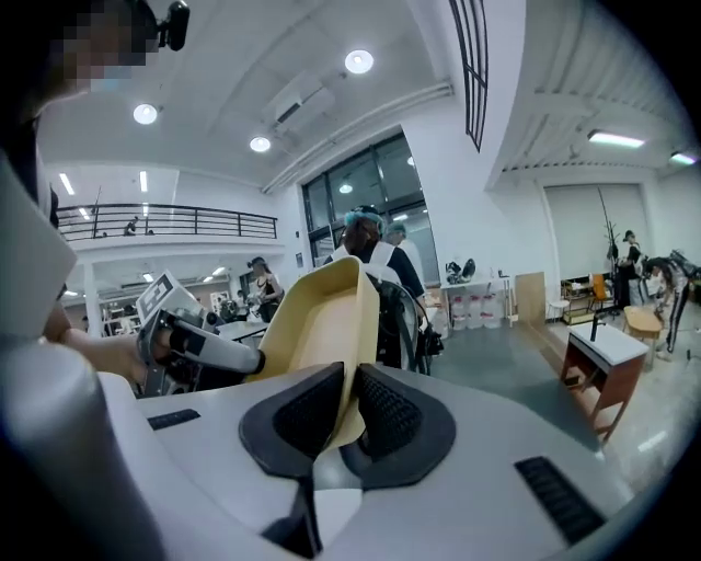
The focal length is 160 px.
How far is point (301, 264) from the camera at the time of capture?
5.012m

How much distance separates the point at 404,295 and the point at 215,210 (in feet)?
18.195

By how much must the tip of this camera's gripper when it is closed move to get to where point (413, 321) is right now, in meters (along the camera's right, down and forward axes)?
(0.213, 0.071, 0.417)

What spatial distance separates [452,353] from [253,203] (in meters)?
6.469

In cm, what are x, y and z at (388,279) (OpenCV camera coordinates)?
(12.0, -1.3, 52.8)

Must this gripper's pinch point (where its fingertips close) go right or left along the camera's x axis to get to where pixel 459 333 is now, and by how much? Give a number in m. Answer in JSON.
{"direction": "right", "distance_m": 1.711}

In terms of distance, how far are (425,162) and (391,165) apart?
96.8 centimetres

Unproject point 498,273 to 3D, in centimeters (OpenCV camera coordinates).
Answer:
(249.3, -18.2, 225.6)

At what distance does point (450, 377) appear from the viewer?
140.7cm

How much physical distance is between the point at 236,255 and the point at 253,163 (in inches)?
119.18

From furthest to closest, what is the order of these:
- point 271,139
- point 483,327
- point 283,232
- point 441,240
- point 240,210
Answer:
point 283,232 → point 240,210 → point 271,139 → point 441,240 → point 483,327

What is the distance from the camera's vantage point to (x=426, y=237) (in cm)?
335.7

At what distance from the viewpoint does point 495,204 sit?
2254 mm

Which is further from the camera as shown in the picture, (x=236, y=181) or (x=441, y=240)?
(x=236, y=181)

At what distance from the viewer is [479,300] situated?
7.431 ft

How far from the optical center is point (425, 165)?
2835mm

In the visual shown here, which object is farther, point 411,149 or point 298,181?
point 298,181

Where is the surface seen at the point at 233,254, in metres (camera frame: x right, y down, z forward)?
(-3.423, -0.858, 4.219)

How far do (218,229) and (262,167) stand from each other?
259.1 cm

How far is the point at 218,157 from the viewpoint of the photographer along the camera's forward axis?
329.3 centimetres

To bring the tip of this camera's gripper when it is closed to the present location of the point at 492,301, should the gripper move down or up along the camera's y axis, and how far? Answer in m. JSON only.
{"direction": "down", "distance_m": 0.226}

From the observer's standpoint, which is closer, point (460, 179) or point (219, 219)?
point (460, 179)

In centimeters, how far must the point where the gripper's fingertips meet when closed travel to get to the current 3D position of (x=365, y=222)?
67.1

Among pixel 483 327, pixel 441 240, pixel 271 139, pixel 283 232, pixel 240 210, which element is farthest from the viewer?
pixel 283 232

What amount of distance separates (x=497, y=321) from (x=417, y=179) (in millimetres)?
3281

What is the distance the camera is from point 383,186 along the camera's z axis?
146.12 inches

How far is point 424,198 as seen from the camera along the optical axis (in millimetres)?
3163
